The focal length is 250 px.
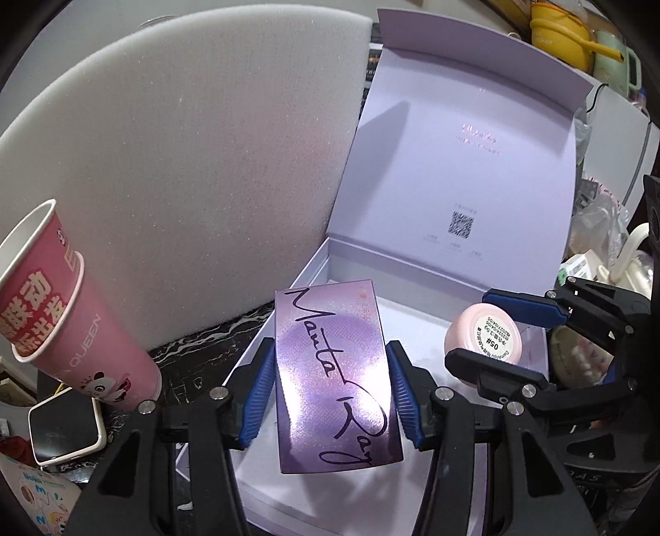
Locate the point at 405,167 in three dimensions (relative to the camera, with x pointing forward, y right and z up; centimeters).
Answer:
(19.8, 6.6, 9.7)

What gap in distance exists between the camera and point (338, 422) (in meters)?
0.090

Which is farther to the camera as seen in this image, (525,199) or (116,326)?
(525,199)

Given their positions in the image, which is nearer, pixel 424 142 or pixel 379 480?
pixel 379 480

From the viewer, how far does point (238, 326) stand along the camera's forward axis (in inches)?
9.08

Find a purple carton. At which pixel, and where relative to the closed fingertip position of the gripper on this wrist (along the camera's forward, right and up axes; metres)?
(334,371), offset (-0.030, 0.003, -0.004)

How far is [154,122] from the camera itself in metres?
0.097

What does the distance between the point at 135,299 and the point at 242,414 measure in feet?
0.524

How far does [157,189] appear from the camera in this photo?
0.125m

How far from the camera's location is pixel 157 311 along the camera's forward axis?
18.1 cm

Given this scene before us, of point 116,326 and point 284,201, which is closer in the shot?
point 116,326

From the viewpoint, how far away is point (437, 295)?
218 mm

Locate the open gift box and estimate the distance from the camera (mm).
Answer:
(413,297), 232 mm

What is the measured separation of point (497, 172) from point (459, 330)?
0.151 meters

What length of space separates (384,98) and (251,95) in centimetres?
13.8

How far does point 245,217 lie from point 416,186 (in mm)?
142

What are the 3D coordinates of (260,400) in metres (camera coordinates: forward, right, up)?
(0.085, -0.026, -0.046)

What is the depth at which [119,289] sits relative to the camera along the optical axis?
0.480 feet

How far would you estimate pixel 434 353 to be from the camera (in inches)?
8.31
